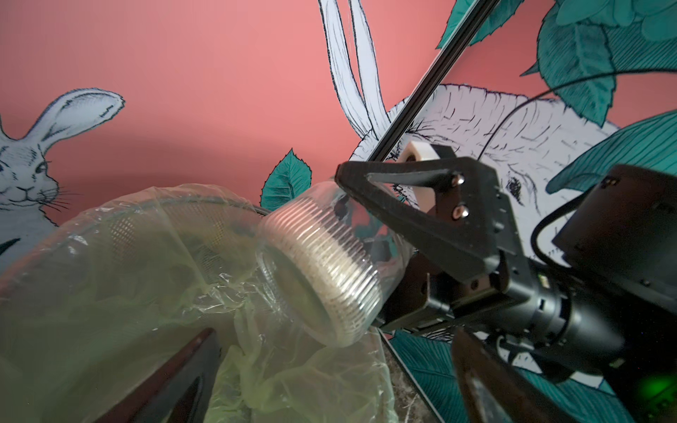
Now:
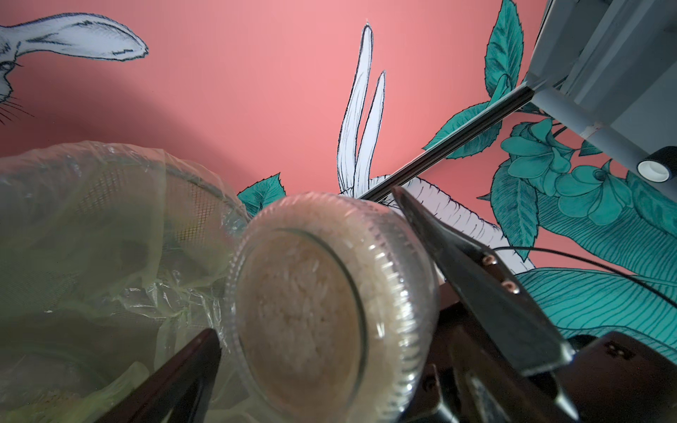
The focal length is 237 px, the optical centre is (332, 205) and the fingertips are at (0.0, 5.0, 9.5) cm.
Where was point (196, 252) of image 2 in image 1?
[230, 254]
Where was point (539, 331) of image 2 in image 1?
[466, 253]
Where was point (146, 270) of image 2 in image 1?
[197, 282]
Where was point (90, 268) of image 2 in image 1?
[159, 293]
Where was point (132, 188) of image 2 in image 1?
[143, 229]
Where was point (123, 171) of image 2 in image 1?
[127, 219]
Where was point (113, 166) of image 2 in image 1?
[114, 221]
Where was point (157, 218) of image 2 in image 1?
[178, 243]
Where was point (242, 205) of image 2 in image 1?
[255, 199]
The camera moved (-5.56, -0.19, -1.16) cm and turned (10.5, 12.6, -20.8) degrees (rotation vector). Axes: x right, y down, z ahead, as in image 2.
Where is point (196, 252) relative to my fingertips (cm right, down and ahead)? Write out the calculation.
In image 1: (230, 254)
Lens distortion: small
Without the rotation = (230, 254) rotated by (-10.5, -12.6, 20.8) degrees = (132, 253)
Disparity in x = 132 - 196 = -64 px
Pixels from centre = 132 - 332 = -200 px
Depth = (focal length * move right - pixels from centre * move ahead) / disparity = (237 * (-5.56) - (-200) * (-1.16)) / (-64) = (-1317.72 - 232) / (-64) = -1549.72 / (-64) = 24.2 cm
Right of the camera: about -13.9 cm
Down from the camera: about 4.5 cm
From the fingertips = (right, down, depth) - fingertips = (-13.9, 4.5, 24.2) - (0.0, 5.0, 9.5) = (-13.9, -0.5, 14.7) cm
Between the fingers? no
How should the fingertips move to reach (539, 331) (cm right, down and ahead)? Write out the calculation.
In image 1: (466, 253)
Lens distortion: small
Without the rotation = (466, 253) rotated by (-10.5, -12.6, 20.8) degrees = (379, 329)
Disparity in x = 379 - 539 = -160 px
Pixels from centre = 379 - 332 = 47 px
Depth = (focal length * move right - pixels from centre * move ahead) / disparity = (237 * (-5.56) - 47 * (-1.16)) / (-160) = (-1317.72 - (-54.52)) / (-160) = -1263.2 / (-160) = 7.9 cm
Right of the camera: about 7.0 cm
Down from the camera: about 4.0 cm
From the fingertips = (right, down, depth) - fingertips = (7.0, 4.0, 7.9) - (0.0, 5.0, 9.5) = (7.0, -1.0, -1.6) cm
Between the fingers? no
